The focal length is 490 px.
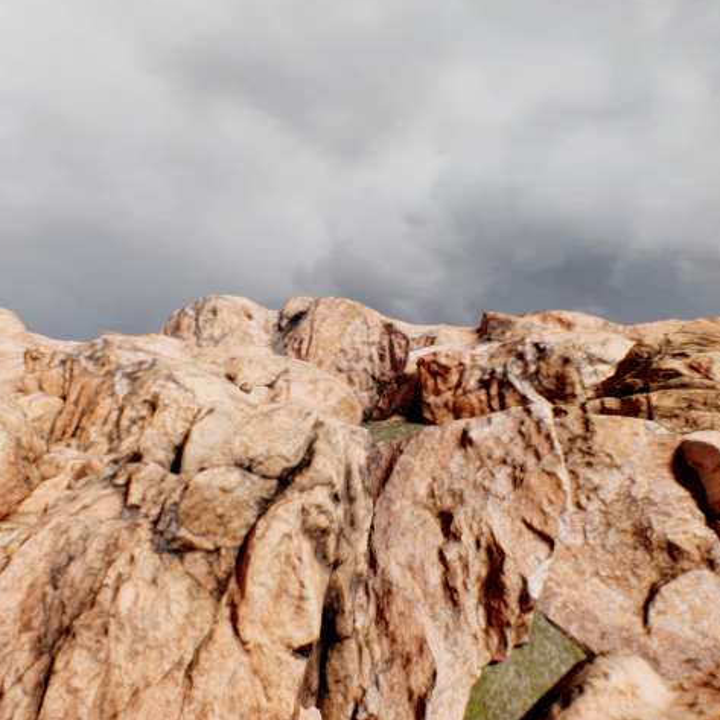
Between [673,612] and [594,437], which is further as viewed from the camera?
[594,437]

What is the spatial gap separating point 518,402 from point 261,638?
190 feet

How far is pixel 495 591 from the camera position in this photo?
1124cm

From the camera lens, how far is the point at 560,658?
36.4 ft

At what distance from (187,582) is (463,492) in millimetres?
7283

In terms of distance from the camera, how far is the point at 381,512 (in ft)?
44.5

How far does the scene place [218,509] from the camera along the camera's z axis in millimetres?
12725

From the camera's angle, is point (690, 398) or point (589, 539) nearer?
point (589, 539)

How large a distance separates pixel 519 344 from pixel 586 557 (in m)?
58.5

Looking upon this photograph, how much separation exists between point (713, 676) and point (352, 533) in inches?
332

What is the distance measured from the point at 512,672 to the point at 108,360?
68140 mm

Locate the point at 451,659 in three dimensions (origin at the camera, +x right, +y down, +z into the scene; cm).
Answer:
(205, 673, 1090)

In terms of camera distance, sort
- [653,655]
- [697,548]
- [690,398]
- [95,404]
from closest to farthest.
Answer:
[653,655] < [697,548] < [690,398] < [95,404]

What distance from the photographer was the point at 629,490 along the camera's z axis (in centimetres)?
1338

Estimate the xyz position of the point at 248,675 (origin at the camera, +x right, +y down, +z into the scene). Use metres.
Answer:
(-2.27, 6.47, 10.01)

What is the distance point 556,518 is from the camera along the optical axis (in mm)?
11499

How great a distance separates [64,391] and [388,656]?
7120 cm

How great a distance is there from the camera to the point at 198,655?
1048 centimetres

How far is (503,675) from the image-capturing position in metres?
10.9

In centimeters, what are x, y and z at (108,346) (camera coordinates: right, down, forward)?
(-3701, -189, 7222)

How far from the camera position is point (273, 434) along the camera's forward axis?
13.3m

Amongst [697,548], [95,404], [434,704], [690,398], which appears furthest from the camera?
[95,404]

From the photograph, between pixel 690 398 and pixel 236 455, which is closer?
pixel 236 455
